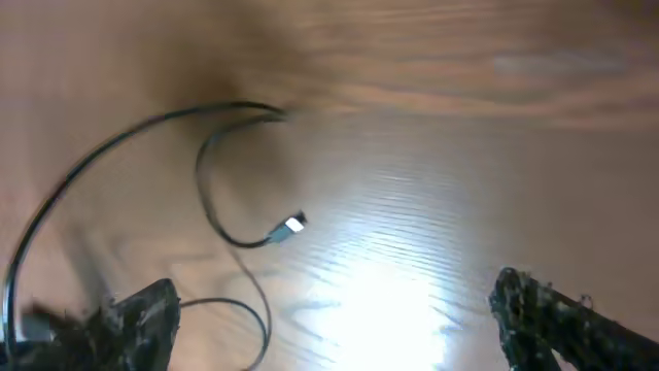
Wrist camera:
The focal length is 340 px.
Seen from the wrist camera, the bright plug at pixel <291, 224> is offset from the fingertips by 3.8 cm left.
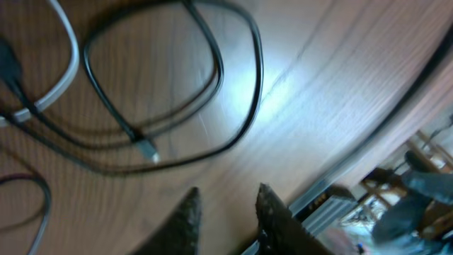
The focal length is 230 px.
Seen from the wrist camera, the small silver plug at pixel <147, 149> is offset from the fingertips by 6.8 cm left.
